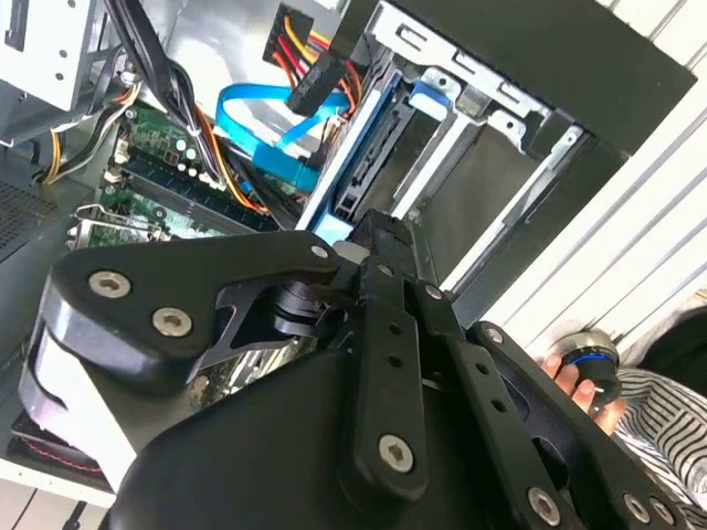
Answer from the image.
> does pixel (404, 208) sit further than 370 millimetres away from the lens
No
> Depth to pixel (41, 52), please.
Estimated at 17.7 centimetres.
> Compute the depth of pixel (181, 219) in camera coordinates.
Around 38.1 centimetres.
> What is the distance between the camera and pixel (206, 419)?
Somewhere near 6.6 centimetres.
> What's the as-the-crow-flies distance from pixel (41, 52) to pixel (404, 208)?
16.9 centimetres
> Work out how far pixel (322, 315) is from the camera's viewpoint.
Roughly 11.4 centimetres from the viewpoint.
